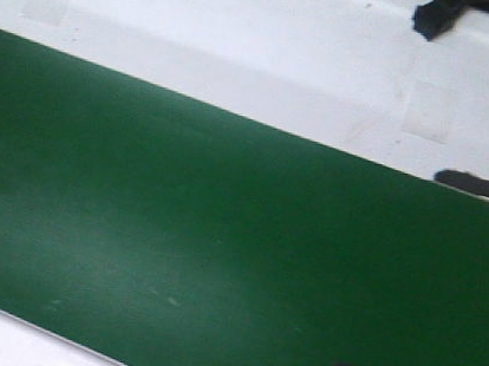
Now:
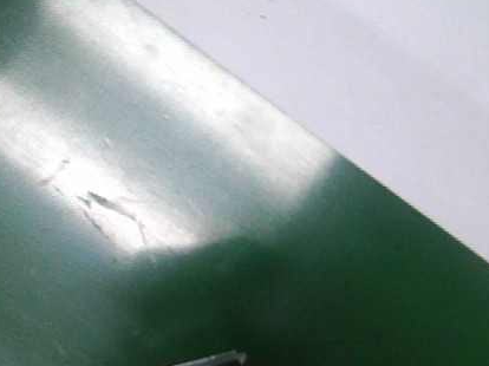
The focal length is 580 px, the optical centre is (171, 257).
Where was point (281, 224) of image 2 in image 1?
[83, 111]
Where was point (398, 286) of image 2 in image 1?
[158, 127]
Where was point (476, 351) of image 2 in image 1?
[211, 151]
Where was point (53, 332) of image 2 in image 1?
out of view
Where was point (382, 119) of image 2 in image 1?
[168, 79]
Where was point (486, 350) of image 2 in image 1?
[216, 149]
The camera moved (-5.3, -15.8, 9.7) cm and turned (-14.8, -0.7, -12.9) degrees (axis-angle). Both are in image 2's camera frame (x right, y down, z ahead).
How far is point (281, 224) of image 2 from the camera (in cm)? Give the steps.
Match in image 1: (83, 111)
Lens distortion: small
With the camera's turn undone = (83, 111) rotated by (14.8, 0.7, 12.9) degrees = (138, -80)
Shift in y = -80 - 224 = -304 px
Pixels from centre = -80 - 257 = -337 px
Depth = (focal length * move down - pixels from centre * move ahead) / shift = (580 * (-15.8) - (-337) * 9.7) / (-304) = (-9164 - (-3268.9)) / (-304) = -5895.1 / (-304) = 19.4 cm
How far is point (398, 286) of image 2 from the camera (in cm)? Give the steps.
Match in image 1: (158, 127)
Lens distortion: small
With the camera's turn undone = (158, 127) rotated by (14.8, 0.7, 12.9) degrees = (214, -41)
Shift in y = -41 - 286 = -327 px
Pixels from centre = -41 - 257 = -298 px
Depth = (focal length * move down - pixels from centre * move ahead) / shift = (580 * (-15.8) - (-298) * 9.7) / (-327) = (-9164 - (-2890.6)) / (-327) = -6273.4 / (-327) = 19.2 cm
